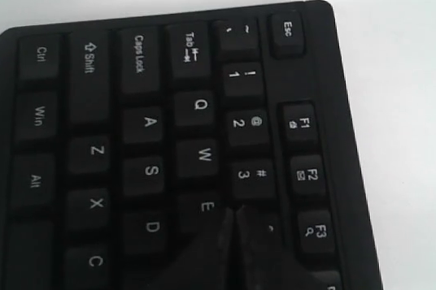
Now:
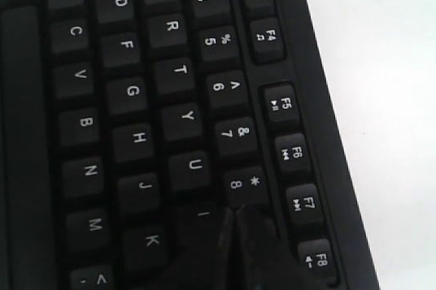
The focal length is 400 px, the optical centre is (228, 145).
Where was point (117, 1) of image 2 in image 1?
[148, 224]
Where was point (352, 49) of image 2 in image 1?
[421, 280]
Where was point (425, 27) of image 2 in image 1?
out of view
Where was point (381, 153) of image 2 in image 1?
out of view
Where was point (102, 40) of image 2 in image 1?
[126, 277]
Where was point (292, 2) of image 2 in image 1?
[357, 244]
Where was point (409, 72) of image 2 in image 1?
out of view
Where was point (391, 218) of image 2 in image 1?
out of view
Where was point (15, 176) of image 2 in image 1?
out of view
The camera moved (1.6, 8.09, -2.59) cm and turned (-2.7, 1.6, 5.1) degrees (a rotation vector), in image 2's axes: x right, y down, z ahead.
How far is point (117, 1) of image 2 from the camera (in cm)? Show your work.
Same point in image 1: (148, 224)
Lens distortion: small
Corrected for the turn = (148, 224) rotated by (2.7, -1.6, -5.1) degrees = (144, 212)
Parallax in y = 212 - 1 = 211 px
Pixels from centre = 212 - 145 = 67 px
Depth = (focal length * move down - pixels from centre * move ahead) / parallax = (400 * 8.09 - 67 * (-2.59)) / 211 = (3236 - (-173.53)) / 211 = 3409.53 / 211 = 16.2 cm
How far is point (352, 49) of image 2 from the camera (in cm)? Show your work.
Same point in image 1: (421, 280)
Lens distortion: small
Corrected for the turn = (421, 280) rotated by (2.7, -1.6, -5.1) degrees = (415, 241)
Parallax in y = 241 - 49 = 192 px
Pixels from centre = 241 - 145 = 96 px
Depth = (focal length * move down - pixels from centre * move ahead) / parallax = (400 * 8.09 - 96 * (-2.59)) / 192 = (3236 - (-248.64)) / 192 = 3484.64 / 192 = 18.1 cm
